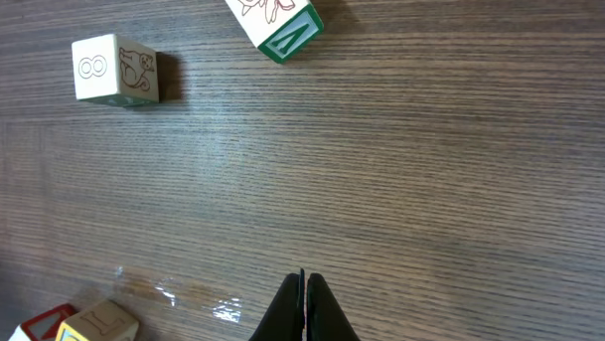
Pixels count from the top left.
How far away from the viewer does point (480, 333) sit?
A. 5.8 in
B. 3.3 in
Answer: A
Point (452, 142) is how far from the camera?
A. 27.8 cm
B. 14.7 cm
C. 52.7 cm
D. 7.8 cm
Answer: B
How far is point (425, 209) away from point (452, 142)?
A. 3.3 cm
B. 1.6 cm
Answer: A
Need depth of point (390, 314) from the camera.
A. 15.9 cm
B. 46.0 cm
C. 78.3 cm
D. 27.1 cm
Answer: A
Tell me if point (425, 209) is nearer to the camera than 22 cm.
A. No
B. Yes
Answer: B
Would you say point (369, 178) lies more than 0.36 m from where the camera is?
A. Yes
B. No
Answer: B
